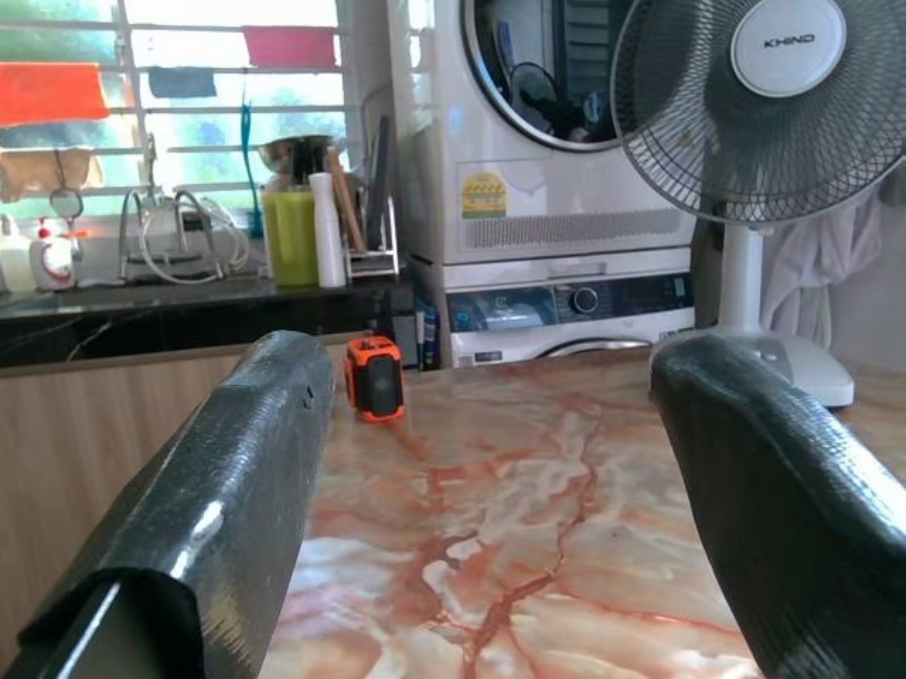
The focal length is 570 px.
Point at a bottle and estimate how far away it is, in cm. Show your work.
Pixel: (331, 272)
Edges: (322, 172), (333, 288)
Span in the image = sqrt((333 - 322)^2 + (288 - 172)^2) = 117 px
Actual span: about 23.0 cm
Distance from the camera = focal length * actual span / span in the image = 570 * 23.0 / 117 = 112.1 cm
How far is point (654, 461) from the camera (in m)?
0.563
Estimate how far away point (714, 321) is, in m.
1.161
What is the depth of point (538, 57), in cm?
109.0
